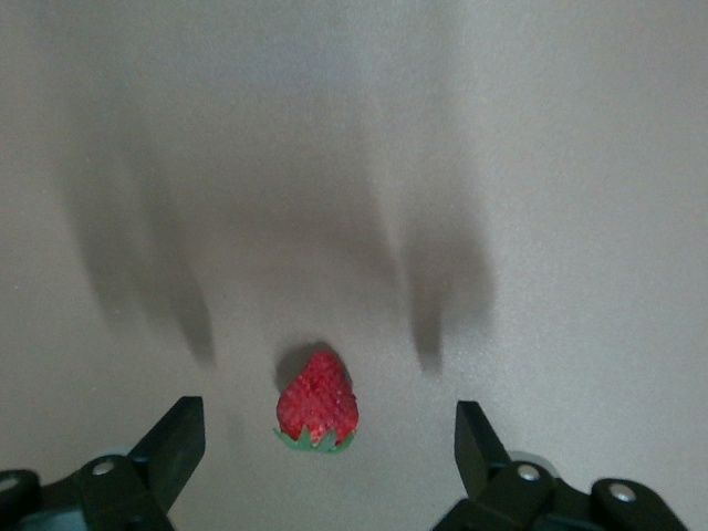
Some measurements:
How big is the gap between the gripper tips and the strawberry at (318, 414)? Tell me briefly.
Straight-line range from the fingertips to the strawberry at (318, 414): 1.6 cm.

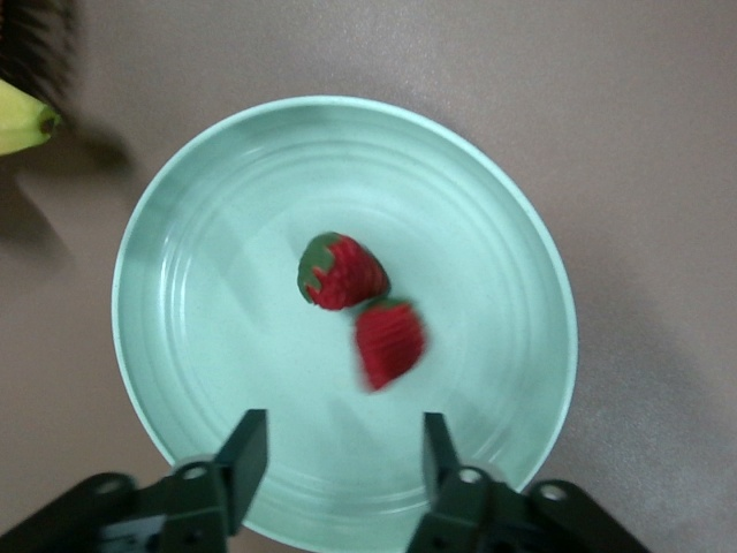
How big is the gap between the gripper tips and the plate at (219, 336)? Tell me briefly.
Straight-line range from the fingertips to the plate at (219, 336): 8.9 cm.

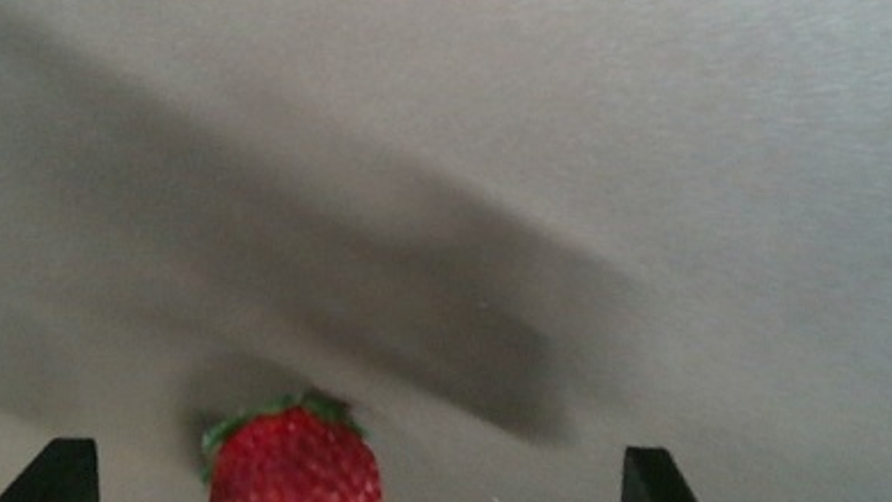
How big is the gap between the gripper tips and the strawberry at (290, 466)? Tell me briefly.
Straight-line range from the fingertips to the strawberry at (290, 466): 1.8 cm.

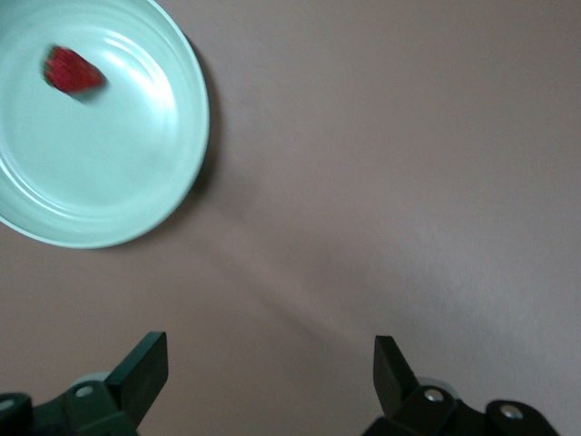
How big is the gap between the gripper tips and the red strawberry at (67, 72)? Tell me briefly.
Straight-line range from the fingertips to the red strawberry at (67, 72): 23.7 cm.

